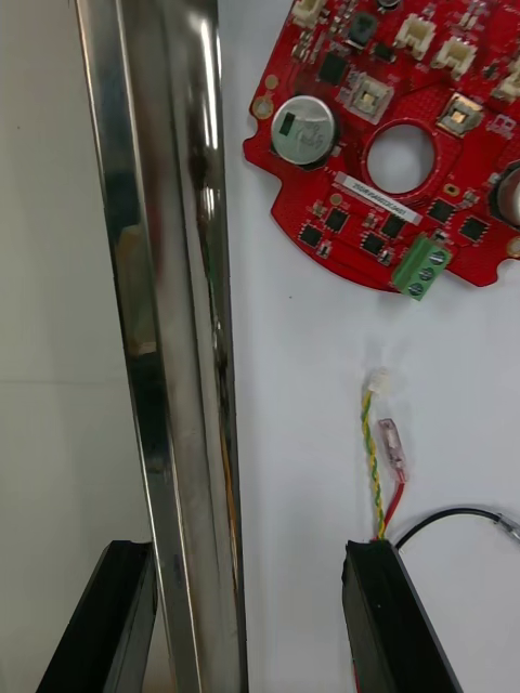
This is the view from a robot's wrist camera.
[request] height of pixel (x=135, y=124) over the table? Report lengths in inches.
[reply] about 1.2 inches
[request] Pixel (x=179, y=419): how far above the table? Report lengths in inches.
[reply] about 1.0 inches
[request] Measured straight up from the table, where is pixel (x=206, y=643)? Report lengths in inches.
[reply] about 1.0 inches
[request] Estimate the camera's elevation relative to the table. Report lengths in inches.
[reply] about 5.6 inches
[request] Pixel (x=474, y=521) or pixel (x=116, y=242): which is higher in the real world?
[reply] pixel (x=116, y=242)
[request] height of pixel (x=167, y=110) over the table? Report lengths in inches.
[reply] about 0.8 inches
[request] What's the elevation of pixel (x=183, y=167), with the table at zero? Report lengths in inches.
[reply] about 0.6 inches
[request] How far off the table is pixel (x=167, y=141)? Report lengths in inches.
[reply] about 0.8 inches
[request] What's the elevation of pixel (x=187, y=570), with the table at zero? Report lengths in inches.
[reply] about 1.1 inches
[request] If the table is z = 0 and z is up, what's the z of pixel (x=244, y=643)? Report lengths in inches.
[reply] about 0.0 inches
